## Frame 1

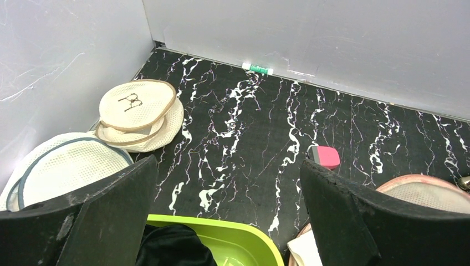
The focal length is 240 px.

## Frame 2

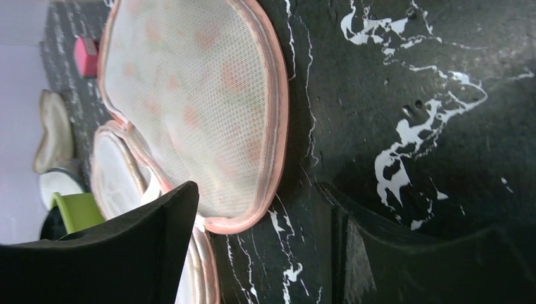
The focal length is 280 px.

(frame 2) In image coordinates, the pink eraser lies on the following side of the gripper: left.
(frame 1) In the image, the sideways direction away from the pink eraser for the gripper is left.
